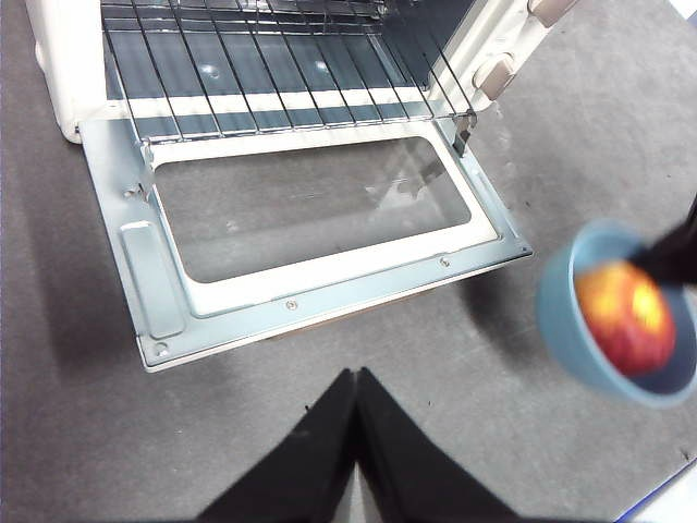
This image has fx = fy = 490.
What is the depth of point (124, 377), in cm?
28.6
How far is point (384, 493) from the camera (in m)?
0.073
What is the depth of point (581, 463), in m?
0.369
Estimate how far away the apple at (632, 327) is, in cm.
33.1
